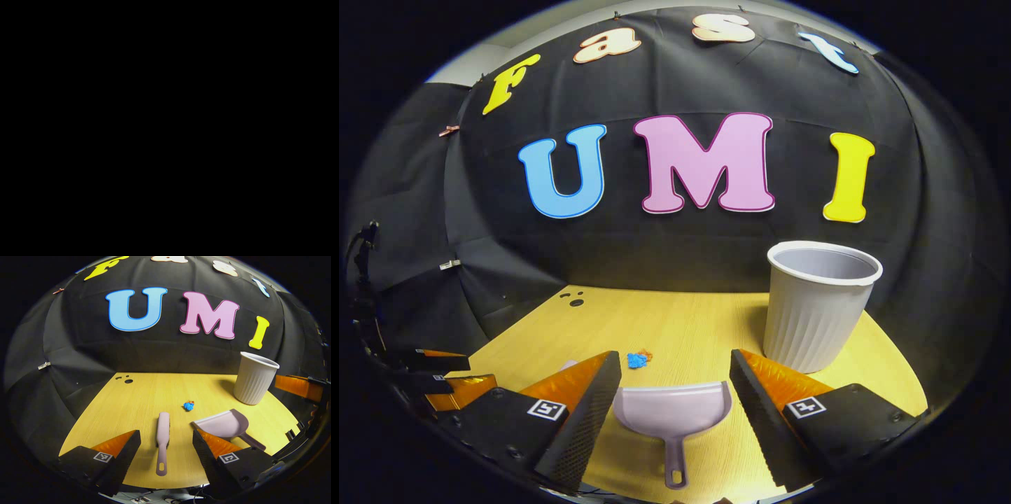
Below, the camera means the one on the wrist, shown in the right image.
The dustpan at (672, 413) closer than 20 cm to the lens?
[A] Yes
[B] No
[B]

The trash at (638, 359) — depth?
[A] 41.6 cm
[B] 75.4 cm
[A]

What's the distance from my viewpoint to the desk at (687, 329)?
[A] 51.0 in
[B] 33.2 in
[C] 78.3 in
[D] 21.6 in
[D]

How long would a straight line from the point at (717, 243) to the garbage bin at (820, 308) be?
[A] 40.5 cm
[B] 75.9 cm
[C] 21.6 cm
[A]

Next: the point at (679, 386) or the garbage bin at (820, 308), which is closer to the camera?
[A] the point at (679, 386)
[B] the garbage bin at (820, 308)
[B]

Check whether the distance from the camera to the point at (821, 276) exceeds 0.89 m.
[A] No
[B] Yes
[A]

